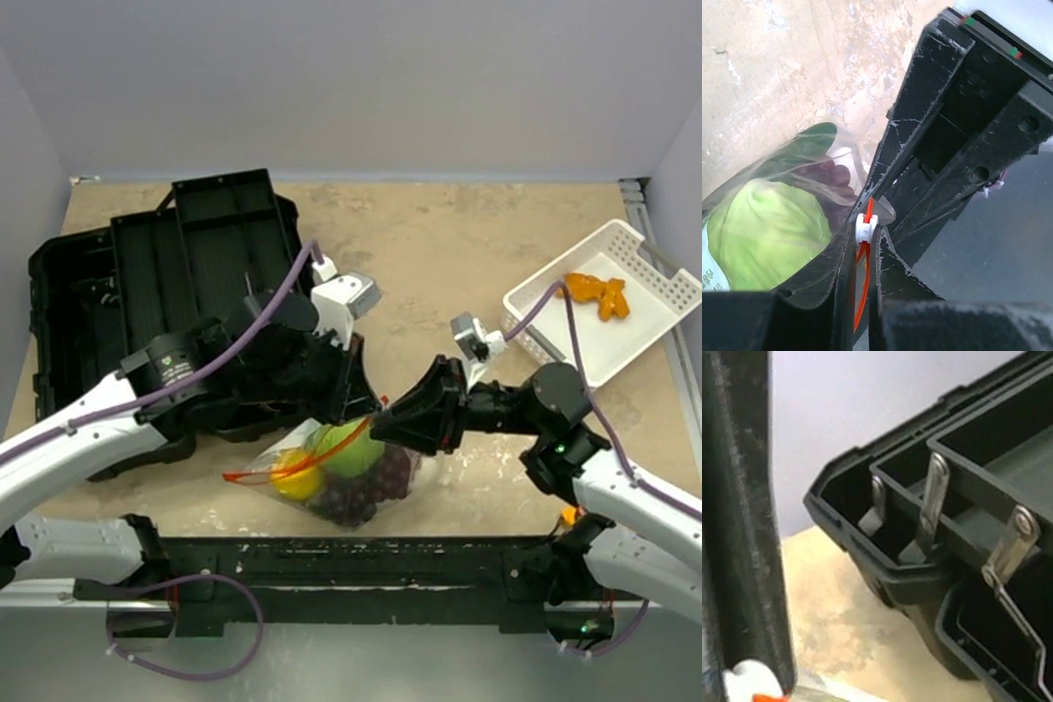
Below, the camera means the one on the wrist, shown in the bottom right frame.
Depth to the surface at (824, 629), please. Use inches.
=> 23.8 inches
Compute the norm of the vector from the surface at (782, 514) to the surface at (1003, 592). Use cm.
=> 47.4 centimetres
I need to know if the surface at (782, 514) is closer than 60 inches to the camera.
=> yes
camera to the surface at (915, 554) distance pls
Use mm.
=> 440 millimetres
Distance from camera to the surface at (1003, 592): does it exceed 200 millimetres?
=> yes
